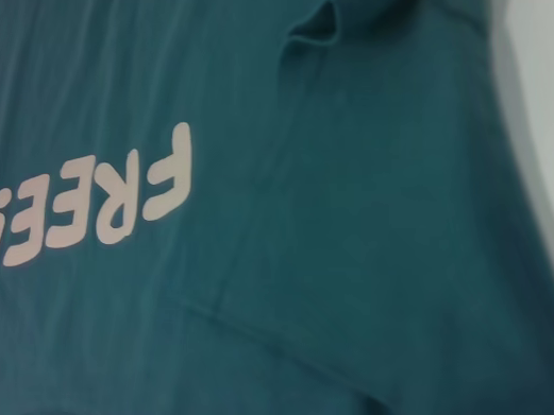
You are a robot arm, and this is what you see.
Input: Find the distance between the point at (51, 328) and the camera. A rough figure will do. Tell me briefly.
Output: Somewhere near 350 millimeters.
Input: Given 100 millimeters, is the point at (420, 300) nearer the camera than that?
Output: No.
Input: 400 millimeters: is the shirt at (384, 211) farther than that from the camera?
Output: No.
